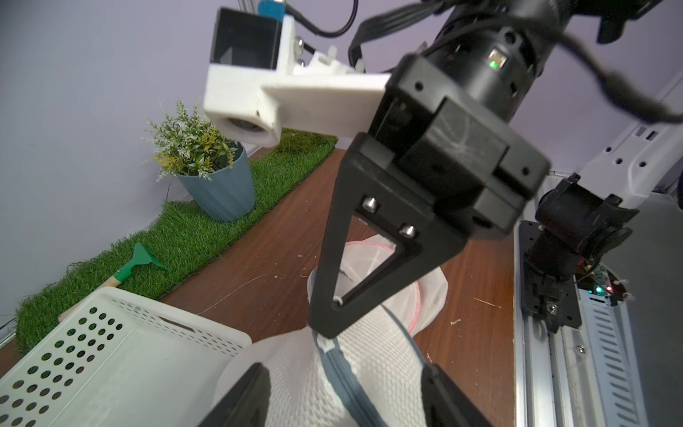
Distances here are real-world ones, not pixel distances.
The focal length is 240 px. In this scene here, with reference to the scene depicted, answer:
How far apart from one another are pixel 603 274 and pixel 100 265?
0.863 metres

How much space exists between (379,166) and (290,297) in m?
0.337

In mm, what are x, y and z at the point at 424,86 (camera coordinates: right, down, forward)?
(28, -46, 81)

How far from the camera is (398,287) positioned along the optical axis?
0.386 ft

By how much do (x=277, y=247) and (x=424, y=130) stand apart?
420 millimetres

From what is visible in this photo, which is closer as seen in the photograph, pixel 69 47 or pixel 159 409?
pixel 159 409

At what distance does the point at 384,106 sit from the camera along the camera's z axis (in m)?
0.099

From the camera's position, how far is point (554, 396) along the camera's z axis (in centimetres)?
29.4

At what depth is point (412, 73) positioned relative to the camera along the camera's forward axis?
0.081 metres

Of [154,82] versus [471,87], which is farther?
[154,82]

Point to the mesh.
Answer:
(332, 392)

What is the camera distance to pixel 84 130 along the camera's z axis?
1.350 ft

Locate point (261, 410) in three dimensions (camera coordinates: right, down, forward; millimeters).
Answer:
(-28, 58, 84)

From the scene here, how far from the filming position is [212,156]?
0.452m

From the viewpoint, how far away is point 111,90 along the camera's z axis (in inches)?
16.79

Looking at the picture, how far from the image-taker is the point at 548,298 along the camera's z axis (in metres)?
0.355

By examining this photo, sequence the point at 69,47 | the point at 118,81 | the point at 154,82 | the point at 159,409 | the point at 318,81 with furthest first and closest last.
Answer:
the point at 154,82 → the point at 118,81 → the point at 69,47 → the point at 159,409 → the point at 318,81

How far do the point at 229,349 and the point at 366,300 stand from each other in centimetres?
25.9
